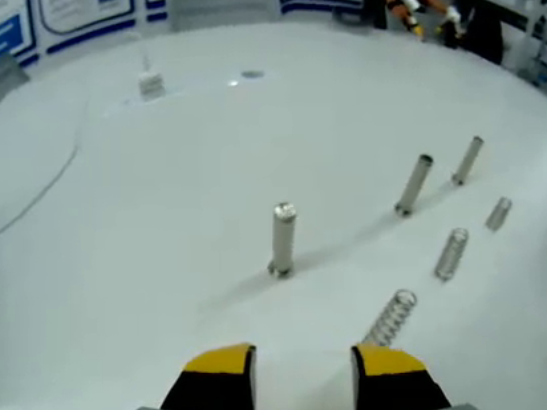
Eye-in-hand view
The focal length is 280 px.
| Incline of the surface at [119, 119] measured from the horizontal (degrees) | 0° |
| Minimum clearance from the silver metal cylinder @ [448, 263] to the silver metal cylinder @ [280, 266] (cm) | 10.7 centimeters |
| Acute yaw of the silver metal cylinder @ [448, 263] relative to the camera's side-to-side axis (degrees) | 47° |
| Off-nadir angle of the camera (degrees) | 45° |
